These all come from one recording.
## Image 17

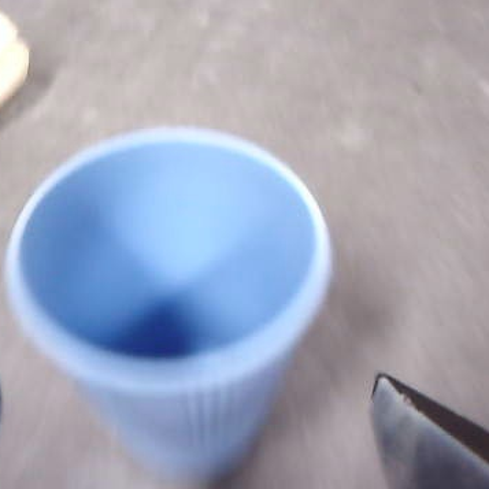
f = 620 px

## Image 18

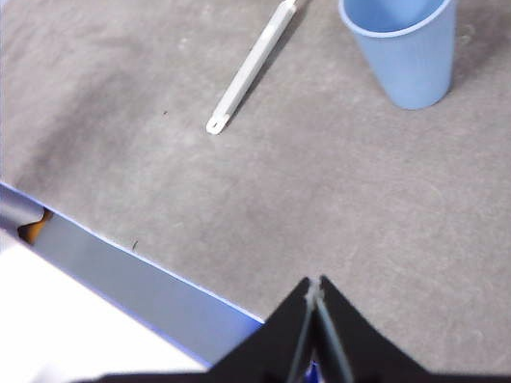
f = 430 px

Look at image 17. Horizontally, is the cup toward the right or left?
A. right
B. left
B
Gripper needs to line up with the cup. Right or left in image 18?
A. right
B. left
A
